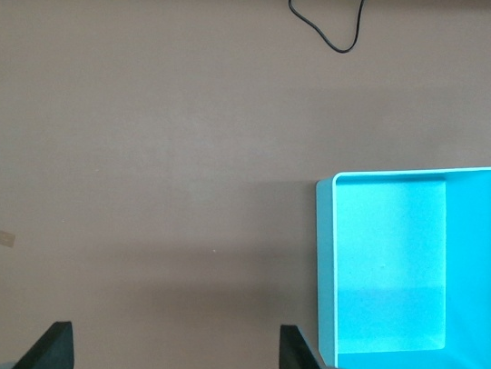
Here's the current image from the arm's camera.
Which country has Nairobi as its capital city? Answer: Kenya.
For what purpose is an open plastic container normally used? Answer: Holding or storing items.
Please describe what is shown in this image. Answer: The image shows a plain brownish-grey surface with an empty bright blue container at the lower right, a dark cable at the top, and two dark gripper fingers at the bottom edge.
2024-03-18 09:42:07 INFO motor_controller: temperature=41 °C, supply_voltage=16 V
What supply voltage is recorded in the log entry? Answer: The recorded supply voltage is 16 V.
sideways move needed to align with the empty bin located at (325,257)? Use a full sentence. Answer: To be in line with the empty bin located at (325,257), the fingertips should slide 0.205m right.
